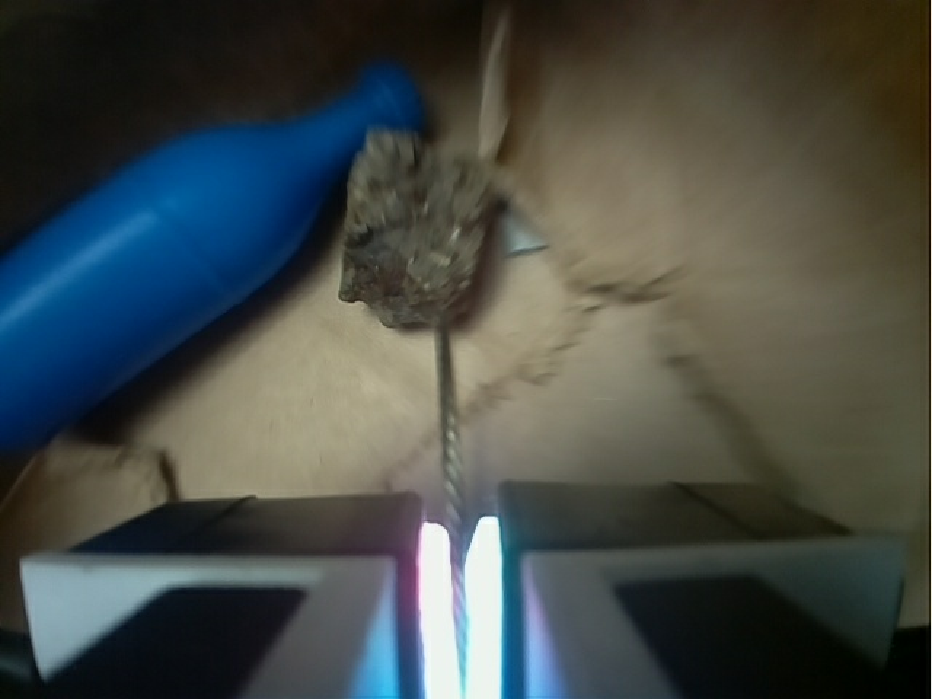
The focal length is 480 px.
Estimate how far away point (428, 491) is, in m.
0.097
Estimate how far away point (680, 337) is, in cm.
9.8
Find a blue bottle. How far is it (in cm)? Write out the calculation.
Pixel: (192, 226)
Edges: (132, 163), (233, 304)
Size in pixels = sqrt((233 - 132)^2 + (304 - 163)^2) = 173 px
Actual size: about 3.1 cm
Depth = focal length * actual size / size in pixels = 480 * 3.1 / 173 = 8.6 cm
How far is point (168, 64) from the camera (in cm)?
9.6
